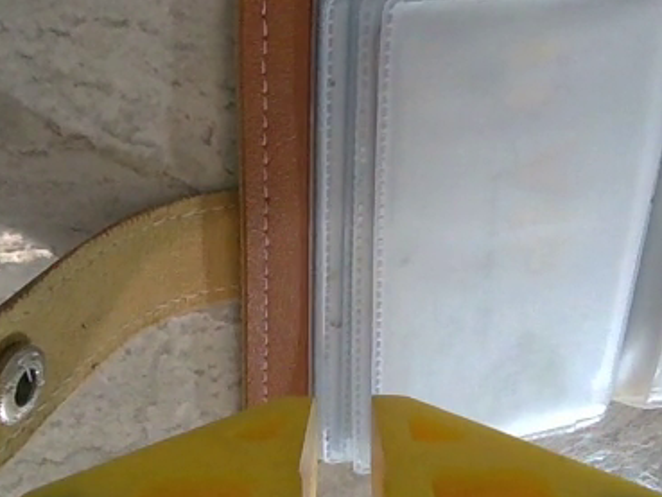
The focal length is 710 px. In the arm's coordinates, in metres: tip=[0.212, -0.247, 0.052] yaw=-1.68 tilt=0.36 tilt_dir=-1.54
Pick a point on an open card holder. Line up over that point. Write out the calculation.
Open card holder: pixel (275, 169)
Going straight down, the gripper lands at: (273, 297)
Offset right in the image ~ 0.000 m
Offset up in the image ~ 0.024 m
Image right, in the arm's axes = (cos(yaw), sin(yaw)) = (cos(-1.68), sin(-1.68)) = (-0.109, -0.994)
Image up, in the arm's axes = (-sin(yaw), cos(yaw)) = (0.994, -0.109)
Move = offset right * image right + offset up * image up = 0.000 * (-0.109, -0.994) + 0.024 * (0.994, -0.109) = (0.024, -0.003) m
New position = tip + move = (0.212, -0.247) + (0.024, -0.003) = (0.236, -0.250) m
Distance to move = sqrt(0.024**2 + (-0.003)**2) = 0.024 m
Lined up already (within 0.02 m)? 0.024 >= 0.02, so no
